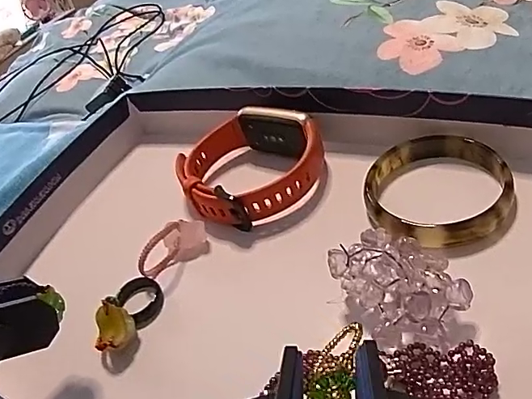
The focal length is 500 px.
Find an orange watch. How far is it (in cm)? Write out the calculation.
Pixel: (284, 133)
Edges: (195, 210), (314, 122)
Span in pixels = √((314 − 195)² + (210 − 122)²) = 148 px
Actual span ≈ 6.6 cm
Distance from the camera = focal length × actual span / span in pixels = 500 × 6.6 / 148 = 22.3 cm
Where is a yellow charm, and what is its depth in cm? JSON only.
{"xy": [118, 330], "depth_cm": 17.5}
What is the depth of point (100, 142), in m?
0.271
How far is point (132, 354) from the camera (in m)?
0.178
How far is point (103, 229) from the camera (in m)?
0.239
